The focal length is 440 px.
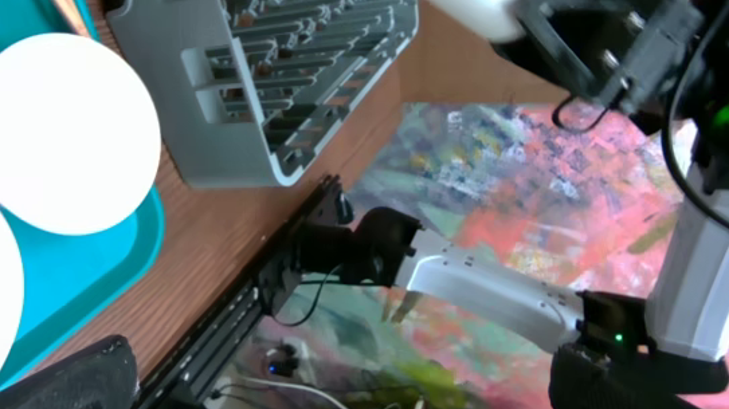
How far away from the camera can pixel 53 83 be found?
26.1 cm

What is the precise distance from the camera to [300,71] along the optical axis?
1.705ft

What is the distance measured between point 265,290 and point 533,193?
2.304 ft

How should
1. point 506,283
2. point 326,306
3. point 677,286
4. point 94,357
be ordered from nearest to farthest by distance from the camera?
point 94,357 → point 677,286 → point 506,283 → point 326,306

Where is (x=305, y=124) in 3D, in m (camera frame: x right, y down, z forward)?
(-0.065, -0.088, 0.473)

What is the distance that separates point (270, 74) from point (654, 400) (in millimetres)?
485

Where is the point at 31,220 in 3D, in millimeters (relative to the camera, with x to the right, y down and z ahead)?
(-185, 9, 231)

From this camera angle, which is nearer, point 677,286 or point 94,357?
point 94,357

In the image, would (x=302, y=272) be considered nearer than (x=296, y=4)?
No

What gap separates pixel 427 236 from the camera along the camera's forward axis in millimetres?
500

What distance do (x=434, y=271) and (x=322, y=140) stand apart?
0.184 metres

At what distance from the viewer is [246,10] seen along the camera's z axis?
0.436m

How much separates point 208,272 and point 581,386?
40.8cm

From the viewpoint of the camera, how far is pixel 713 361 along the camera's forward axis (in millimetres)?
416

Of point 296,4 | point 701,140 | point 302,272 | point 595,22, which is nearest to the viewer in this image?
point 595,22

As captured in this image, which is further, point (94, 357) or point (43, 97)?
point (43, 97)

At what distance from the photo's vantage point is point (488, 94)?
918 mm

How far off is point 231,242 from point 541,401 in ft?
3.966

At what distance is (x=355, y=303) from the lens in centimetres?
140.7

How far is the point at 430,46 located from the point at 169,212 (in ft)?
2.295

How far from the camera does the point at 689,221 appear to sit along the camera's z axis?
14.84 inches

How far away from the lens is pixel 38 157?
0.841ft

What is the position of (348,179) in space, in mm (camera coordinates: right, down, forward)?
(-29, -43, 744)
